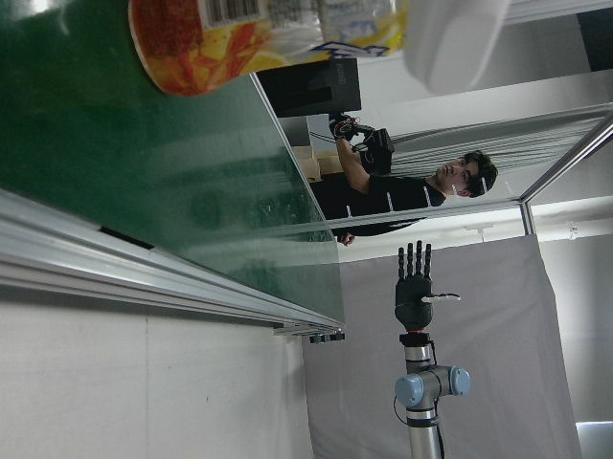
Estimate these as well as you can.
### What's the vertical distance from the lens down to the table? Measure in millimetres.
112 mm

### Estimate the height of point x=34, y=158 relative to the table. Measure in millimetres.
0 mm

